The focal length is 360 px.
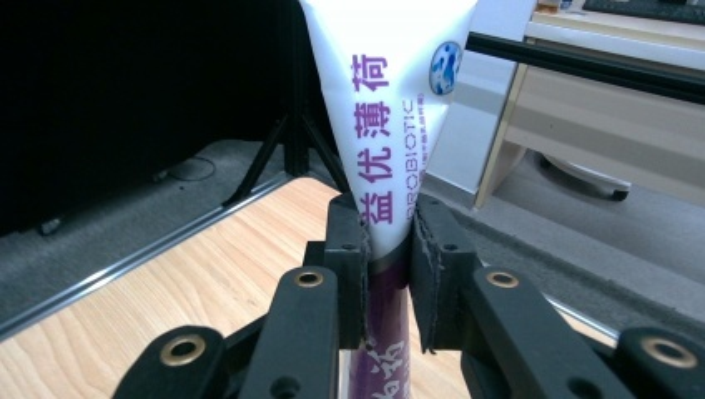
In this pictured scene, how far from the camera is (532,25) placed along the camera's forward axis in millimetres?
1070

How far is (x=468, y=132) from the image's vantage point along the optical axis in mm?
1376

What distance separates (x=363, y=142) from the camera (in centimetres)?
8.2

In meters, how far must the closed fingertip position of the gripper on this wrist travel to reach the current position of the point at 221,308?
0.311

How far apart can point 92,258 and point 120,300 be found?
1056 millimetres

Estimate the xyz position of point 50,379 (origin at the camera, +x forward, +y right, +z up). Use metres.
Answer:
(0.304, -0.254, -0.153)

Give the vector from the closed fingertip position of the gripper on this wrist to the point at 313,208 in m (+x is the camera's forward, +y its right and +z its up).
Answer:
(0.395, -0.063, -0.007)

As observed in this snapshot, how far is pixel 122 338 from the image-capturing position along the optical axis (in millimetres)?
337

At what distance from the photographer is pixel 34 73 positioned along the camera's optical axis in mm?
1026

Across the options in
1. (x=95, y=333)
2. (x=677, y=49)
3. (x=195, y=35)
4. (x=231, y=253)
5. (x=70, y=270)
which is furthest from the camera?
(x=195, y=35)

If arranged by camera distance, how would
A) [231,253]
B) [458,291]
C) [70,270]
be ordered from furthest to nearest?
[70,270] → [231,253] → [458,291]

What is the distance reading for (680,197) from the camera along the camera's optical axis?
42.04 inches

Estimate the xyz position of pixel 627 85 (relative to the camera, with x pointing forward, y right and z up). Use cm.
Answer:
(77.8, 59.9, 24.7)

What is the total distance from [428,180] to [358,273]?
61.18 inches

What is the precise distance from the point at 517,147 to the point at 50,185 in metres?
1.797

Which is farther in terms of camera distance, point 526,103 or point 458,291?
point 526,103

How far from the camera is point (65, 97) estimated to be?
43.65 inches

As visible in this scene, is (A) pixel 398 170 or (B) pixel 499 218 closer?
(A) pixel 398 170

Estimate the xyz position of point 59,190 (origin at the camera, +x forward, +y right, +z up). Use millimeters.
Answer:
(1223, -999, 30)

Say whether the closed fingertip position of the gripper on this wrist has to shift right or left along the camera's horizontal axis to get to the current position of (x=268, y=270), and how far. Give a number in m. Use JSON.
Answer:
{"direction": "left", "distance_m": 0.104}

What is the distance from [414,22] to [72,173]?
4.966ft

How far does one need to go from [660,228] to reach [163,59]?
2047 mm

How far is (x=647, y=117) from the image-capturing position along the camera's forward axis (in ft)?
3.371

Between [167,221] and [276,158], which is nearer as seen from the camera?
[167,221]

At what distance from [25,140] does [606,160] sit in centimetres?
179.8

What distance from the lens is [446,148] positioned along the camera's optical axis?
1.472 metres

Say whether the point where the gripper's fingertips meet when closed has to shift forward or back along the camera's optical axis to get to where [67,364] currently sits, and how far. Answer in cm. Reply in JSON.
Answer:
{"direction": "forward", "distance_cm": 20.1}
